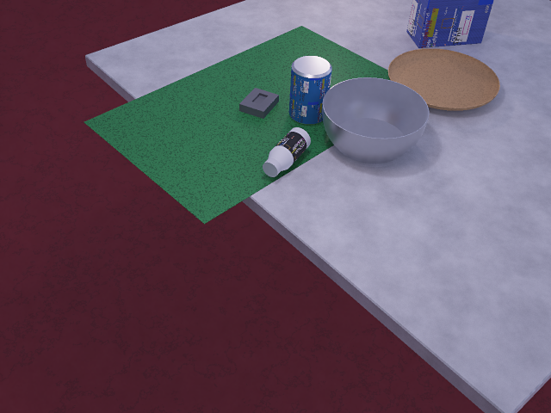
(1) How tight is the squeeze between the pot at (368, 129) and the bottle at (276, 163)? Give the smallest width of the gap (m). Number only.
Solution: 0.03
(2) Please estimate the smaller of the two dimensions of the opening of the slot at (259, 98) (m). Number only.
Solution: 0.02
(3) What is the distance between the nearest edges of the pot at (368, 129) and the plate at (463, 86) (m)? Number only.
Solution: 0.05
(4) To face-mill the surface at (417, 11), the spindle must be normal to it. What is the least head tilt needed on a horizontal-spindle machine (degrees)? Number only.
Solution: 0
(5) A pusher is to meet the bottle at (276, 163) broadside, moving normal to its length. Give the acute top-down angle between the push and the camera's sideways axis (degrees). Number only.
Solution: 29
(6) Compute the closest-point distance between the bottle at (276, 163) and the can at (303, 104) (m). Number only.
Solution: 0.06
